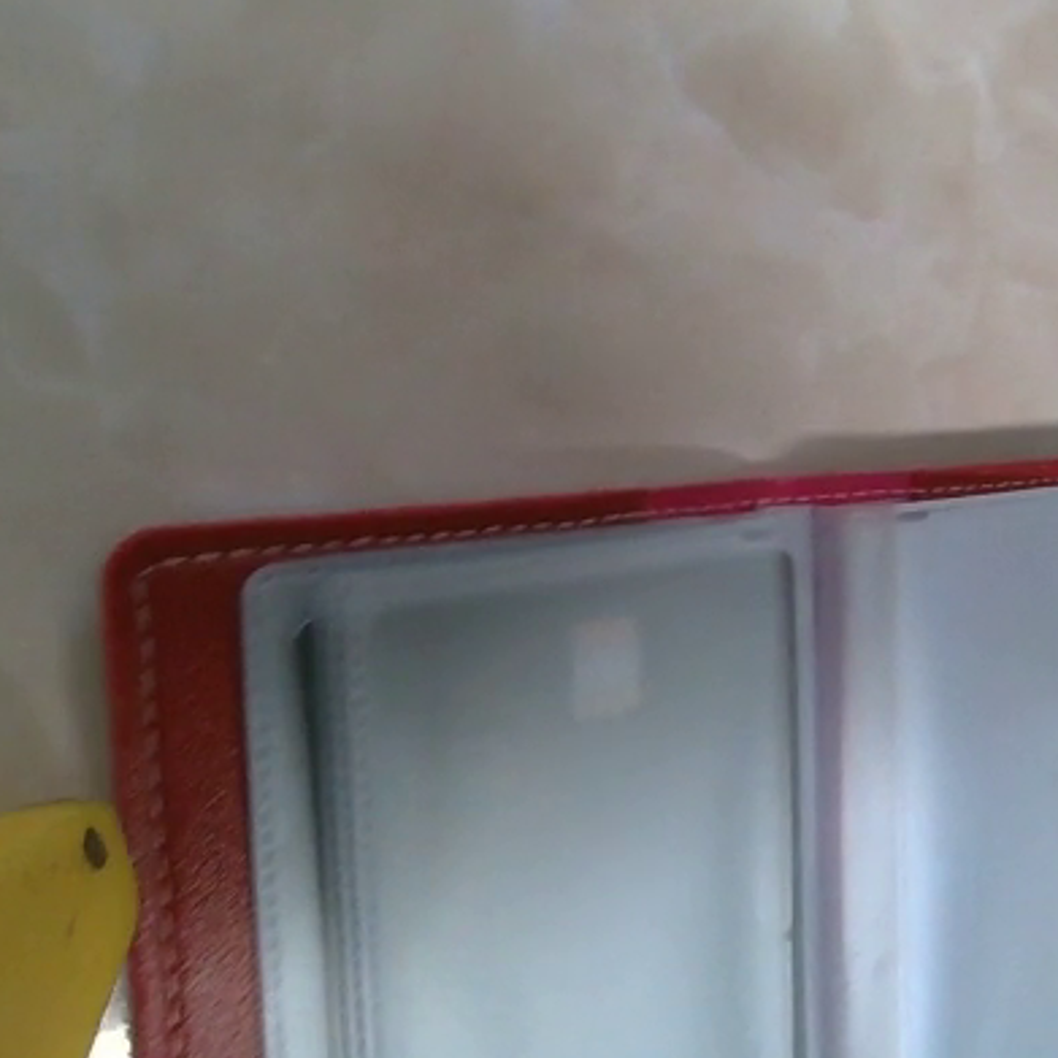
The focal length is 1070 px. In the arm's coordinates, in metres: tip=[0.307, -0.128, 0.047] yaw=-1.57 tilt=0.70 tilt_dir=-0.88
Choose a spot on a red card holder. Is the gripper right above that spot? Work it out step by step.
Red card holder: at (171, 580)
Going straight down, the gripper lands at: (517, 774)
Error right in the image ≈ -0.034 m
Error up in the image ≈ 0.024 m
Image right, in the arm's axes = (cos(yaw), sin(yaw)) = (cos(-1.57), sin(-1.57)) = (0.001, -1.000)
Image up, in the arm's axes = (-sin(yaw), cos(yaw)) = (1.000, 0.001)
Move = error right × image right + error up × image up = -0.034 × (0.001, -1.000) + 0.024 × (1.000, 0.001) = (0.024, 0.034) m
New position = tip + move = (0.307, -0.128) + (0.024, 0.034) = (0.331, -0.094) m
Length of the move = √(0.024² + 0.034²) = 0.042 m
Lined up (within 0.02 m)? 0.042 ≥ 0.02, so no
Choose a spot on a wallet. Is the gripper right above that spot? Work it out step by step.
Wallet: at (756, 796)
Going straight down, the gripper lands at: (517, 774)
Error right in the image ≈ 0.033 m
Error up in the image ≈ -0.008 m
Image right, in the arm's axes = (cos(yaw), sin(yaw)) = (cos(-1.57), sin(-1.57)) = (0.001, -1.000)
Image up, in the arm's axes = (-sin(yaw), cos(yaw)) = (1.000, 0.001)
Move = error right × image right + error up × image up = 0.033 × (0.001, -1.000) + (-0.008) × (1.000, 0.001) = (-0.008, -0.033) m
New position = tip + move = (0.307, -0.128) + (-0.008, -0.033) = (0.299, -0.161) m
Length of the move = √((-0.008)² + (-0.033)²) = 0.034 m
Lined up (within 0.02 m)? 0.034 ≥ 0.02, so no
